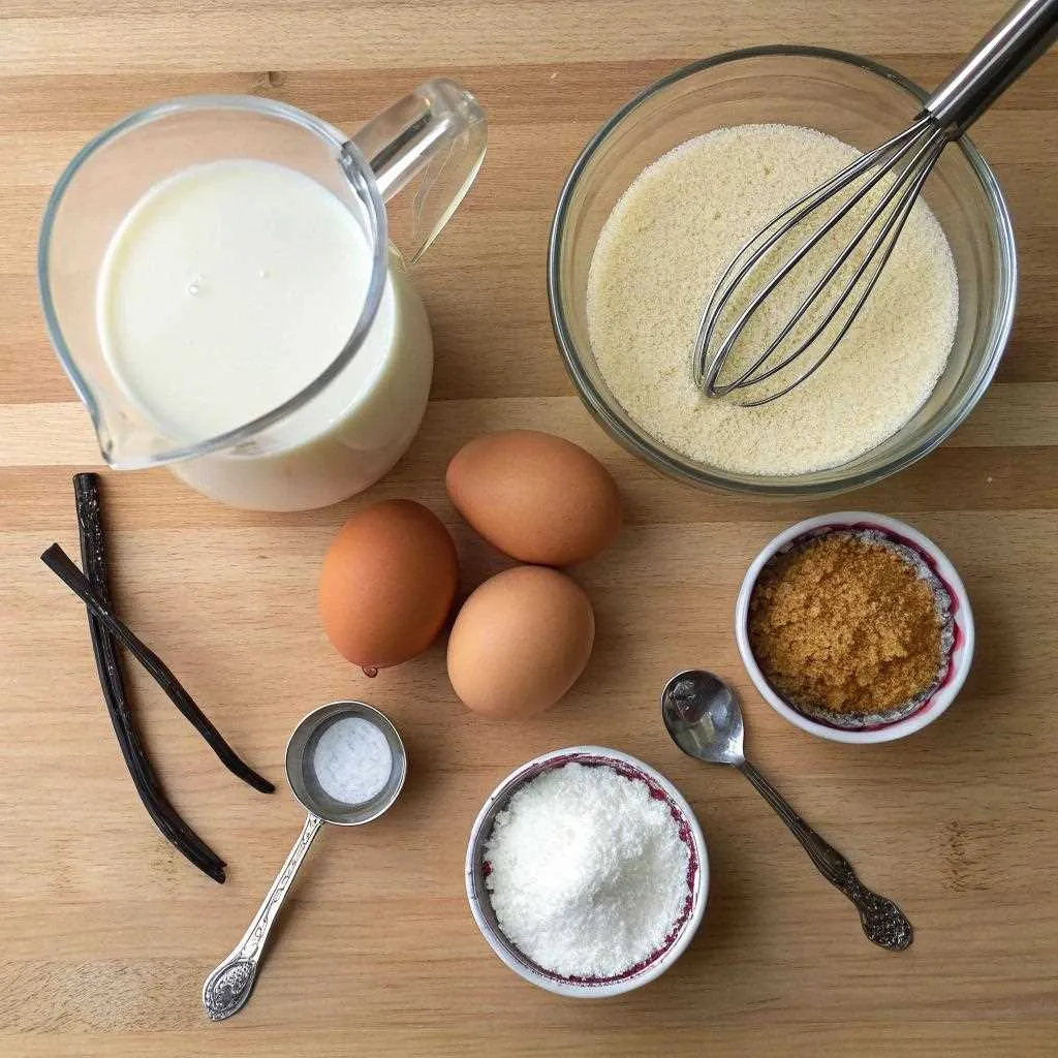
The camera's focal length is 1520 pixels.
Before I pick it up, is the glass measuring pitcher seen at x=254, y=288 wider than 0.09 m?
yep

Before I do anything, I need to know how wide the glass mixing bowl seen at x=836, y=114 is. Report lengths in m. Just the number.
0.141

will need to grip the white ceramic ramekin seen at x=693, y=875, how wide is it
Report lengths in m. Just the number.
0.076

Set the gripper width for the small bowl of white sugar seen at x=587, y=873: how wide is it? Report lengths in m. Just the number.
0.074

